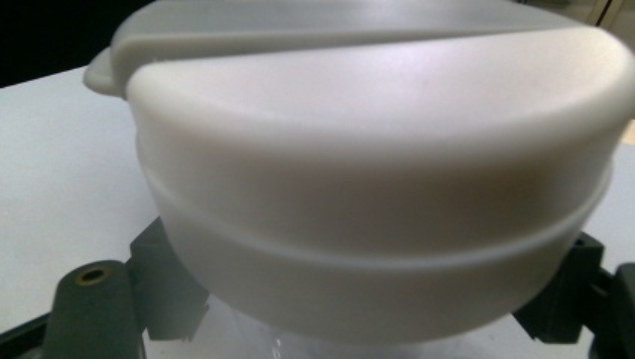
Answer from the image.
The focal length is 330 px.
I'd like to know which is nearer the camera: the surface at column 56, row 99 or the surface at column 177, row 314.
the surface at column 177, row 314
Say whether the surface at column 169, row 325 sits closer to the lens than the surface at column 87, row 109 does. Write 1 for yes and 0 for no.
1
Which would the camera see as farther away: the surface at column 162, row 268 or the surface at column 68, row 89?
The surface at column 68, row 89.
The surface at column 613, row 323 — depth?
About 6 centimeters.
